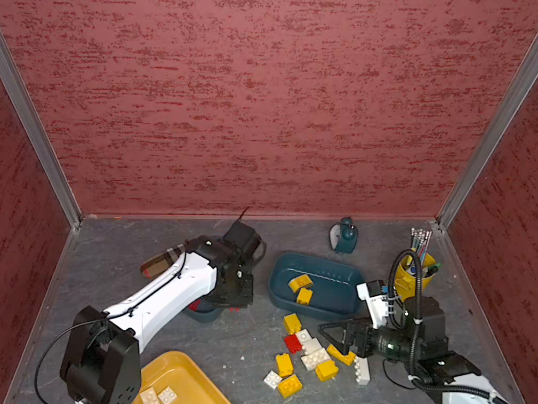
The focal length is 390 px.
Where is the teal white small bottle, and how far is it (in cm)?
(343, 236), 110.3 cm
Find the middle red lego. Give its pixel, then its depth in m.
(292, 342), 0.964 m
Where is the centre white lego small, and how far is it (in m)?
(272, 379), 0.897 m
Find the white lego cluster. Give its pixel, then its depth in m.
(314, 353), 0.941 m
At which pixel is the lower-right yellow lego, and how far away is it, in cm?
(327, 370), 89.9 cm
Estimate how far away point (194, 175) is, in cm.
114.8
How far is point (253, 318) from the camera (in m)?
1.012
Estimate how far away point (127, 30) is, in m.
0.845
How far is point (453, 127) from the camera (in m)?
1.043
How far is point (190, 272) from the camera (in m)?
0.590
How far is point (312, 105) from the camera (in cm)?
97.5
